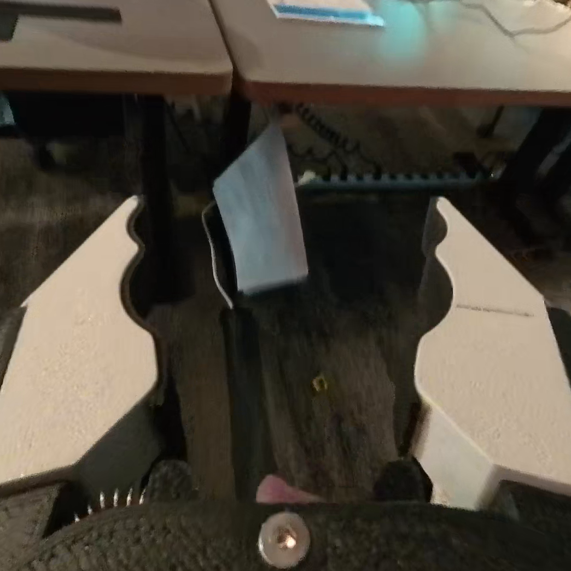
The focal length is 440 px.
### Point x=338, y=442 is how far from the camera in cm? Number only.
101.5

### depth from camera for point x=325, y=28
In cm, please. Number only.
73.2

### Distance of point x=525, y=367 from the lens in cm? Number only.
7.7

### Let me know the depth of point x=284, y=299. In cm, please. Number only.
121.3

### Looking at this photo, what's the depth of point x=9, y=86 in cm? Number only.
49.8

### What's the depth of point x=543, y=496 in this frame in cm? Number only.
6.2

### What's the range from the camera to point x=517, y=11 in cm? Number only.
98.7

